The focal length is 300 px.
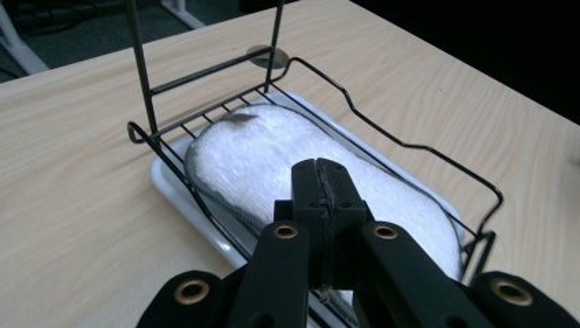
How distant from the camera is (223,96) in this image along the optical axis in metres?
0.276

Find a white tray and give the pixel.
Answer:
(170, 181)

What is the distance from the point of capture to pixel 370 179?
0.578ft

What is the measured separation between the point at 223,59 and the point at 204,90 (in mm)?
59

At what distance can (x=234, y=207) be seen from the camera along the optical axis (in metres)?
0.155

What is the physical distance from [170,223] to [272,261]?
147mm

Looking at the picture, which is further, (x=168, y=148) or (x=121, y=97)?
(x=121, y=97)

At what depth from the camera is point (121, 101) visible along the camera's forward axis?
0.806 ft

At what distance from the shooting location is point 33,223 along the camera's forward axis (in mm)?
171

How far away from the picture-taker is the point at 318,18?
1.393ft

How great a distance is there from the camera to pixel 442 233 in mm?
164

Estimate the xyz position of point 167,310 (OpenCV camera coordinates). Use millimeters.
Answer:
(-21, 26, 51)

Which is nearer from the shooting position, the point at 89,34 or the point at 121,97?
the point at 121,97

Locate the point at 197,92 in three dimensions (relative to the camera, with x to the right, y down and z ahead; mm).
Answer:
(-85, -66, 272)

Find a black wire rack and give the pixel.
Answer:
(411,145)

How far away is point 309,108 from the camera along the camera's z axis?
256 mm

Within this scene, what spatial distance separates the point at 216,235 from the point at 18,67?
4.915 ft

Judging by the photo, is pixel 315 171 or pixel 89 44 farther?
pixel 89 44

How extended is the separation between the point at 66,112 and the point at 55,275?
13.0 centimetres
